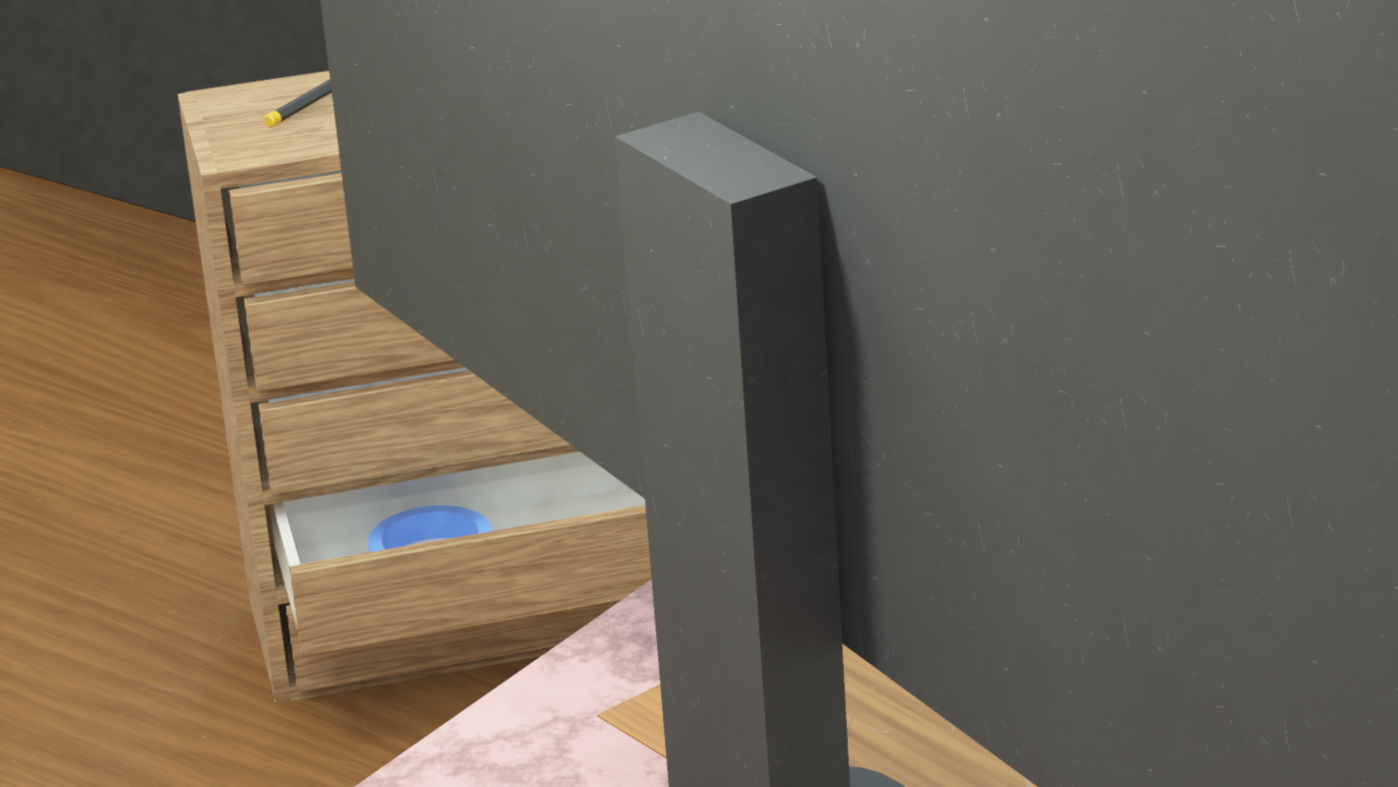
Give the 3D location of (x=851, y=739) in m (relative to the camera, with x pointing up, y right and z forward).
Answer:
(-0.113, 0.050, 1.150)

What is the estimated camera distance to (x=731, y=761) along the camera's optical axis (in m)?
0.940

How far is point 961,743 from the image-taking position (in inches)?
45.01

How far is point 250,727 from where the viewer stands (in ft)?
8.997

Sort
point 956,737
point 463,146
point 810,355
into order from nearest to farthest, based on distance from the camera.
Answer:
point 810,355, point 463,146, point 956,737

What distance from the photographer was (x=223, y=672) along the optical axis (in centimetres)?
281.9

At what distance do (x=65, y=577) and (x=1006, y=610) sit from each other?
221.8cm

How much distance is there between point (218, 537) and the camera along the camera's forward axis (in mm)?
3021

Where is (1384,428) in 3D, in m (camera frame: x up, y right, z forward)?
(-0.007, 0.136, 0.698)

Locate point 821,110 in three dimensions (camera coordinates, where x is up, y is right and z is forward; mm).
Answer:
(69, 30, 852)

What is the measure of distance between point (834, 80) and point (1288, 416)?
0.551 feet

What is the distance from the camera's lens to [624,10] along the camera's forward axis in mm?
925

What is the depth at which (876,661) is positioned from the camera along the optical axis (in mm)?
910

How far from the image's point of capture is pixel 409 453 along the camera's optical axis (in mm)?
2691

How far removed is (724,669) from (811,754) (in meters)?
0.032

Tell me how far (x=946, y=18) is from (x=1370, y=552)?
16.2 centimetres

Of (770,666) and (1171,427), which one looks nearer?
(1171,427)

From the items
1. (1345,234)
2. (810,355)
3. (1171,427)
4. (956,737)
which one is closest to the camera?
(1345,234)

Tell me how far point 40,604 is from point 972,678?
7.088 ft

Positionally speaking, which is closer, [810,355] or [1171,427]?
[1171,427]

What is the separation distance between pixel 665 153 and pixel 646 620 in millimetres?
376

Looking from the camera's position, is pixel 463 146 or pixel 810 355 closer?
pixel 810 355

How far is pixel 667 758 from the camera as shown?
0.975 m
